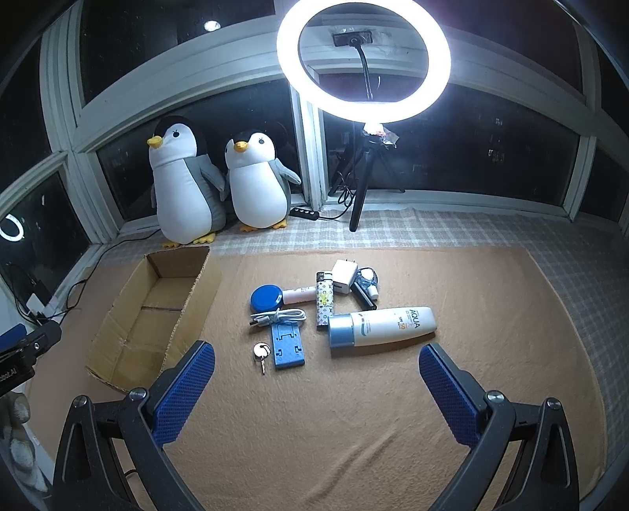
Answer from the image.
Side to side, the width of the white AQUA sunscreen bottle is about four centimetres.
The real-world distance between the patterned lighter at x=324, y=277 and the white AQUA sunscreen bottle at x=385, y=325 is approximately eleven centimetres.
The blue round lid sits thirty-six centimetres from the camera.
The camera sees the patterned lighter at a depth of thirty-five centimetres.
